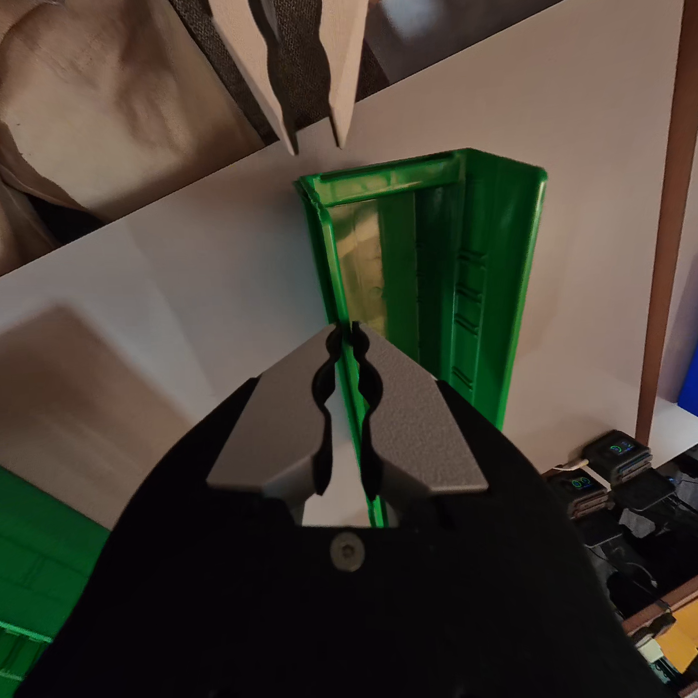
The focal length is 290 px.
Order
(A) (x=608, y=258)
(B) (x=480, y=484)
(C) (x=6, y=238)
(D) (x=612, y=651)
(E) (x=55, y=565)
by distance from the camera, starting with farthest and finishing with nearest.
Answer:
(A) (x=608, y=258) > (C) (x=6, y=238) > (E) (x=55, y=565) > (B) (x=480, y=484) > (D) (x=612, y=651)

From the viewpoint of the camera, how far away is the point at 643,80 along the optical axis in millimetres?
272

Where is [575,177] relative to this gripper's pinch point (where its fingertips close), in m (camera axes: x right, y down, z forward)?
(0.227, -0.158, 0.141)

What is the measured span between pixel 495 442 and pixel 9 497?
39.2 cm

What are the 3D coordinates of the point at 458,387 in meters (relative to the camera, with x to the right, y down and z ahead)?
(0.089, 0.031, 0.238)

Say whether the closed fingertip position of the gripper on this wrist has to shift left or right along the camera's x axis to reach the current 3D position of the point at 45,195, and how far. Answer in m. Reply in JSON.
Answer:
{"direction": "left", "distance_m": 0.317}

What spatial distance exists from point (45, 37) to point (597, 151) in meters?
0.484

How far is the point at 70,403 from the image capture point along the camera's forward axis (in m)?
0.255

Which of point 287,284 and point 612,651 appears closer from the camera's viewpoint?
point 612,651

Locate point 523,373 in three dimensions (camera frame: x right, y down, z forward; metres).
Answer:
(0.232, 0.033, 0.390)

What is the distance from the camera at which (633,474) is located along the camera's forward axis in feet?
1.535

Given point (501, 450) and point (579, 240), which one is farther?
point (579, 240)

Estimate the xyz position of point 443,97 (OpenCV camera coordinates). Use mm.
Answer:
(76, -203, 236)

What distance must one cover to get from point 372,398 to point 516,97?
0.305m

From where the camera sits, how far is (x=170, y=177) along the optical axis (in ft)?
0.966

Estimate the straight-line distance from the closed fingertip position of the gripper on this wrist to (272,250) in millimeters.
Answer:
135

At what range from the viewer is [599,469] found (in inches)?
19.07

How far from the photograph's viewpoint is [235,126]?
324 millimetres

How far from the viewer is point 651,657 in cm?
123.2

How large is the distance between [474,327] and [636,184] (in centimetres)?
30.1

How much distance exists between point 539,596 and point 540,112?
1.170ft

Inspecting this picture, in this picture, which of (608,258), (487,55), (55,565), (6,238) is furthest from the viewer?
(608,258)

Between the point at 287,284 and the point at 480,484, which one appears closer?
the point at 480,484

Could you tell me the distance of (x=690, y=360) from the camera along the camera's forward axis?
1.539 feet

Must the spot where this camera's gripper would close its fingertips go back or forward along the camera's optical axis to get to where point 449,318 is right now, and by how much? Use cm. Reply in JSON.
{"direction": "forward", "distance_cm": 7.0}

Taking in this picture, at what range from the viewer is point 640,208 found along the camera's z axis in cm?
33.0

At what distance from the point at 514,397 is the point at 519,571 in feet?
1.345
